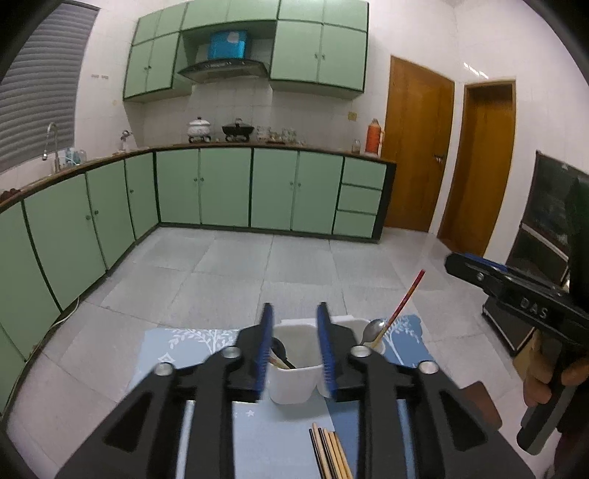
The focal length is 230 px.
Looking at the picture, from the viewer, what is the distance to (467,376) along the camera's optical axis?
786 mm

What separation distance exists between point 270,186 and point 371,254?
3.411 feet

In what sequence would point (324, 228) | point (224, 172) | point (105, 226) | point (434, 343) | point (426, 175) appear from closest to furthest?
point (434, 343) < point (105, 226) < point (224, 172) < point (324, 228) < point (426, 175)

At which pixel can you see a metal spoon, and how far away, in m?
(371,331), 0.291 m

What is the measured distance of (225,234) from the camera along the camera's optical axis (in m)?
1.932

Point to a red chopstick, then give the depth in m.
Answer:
(407, 299), 0.265 m

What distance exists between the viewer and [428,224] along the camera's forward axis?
253.8 centimetres

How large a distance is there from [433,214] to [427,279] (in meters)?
1.311

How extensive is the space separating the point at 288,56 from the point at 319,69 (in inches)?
11.24

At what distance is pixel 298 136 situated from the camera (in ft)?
6.834

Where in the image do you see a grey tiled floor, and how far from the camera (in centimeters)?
(239, 273), 147.0 centimeters

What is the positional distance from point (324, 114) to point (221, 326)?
209.1cm

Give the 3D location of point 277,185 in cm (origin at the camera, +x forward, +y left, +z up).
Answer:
(180.8, 13.9, 53.3)

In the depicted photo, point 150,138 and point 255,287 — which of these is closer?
point 255,287

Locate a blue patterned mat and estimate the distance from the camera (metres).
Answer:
(191, 346), 0.358 metres

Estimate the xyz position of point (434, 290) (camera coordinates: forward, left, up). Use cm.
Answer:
(147.1, -107.5, -30.2)

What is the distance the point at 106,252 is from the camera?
3.804ft

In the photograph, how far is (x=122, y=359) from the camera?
73.0cm

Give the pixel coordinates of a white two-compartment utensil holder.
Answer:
(295,380)

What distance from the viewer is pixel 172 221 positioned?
77.19 inches

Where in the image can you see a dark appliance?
(552, 258)

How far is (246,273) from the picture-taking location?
146.8 centimetres

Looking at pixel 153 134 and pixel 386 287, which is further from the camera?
pixel 153 134
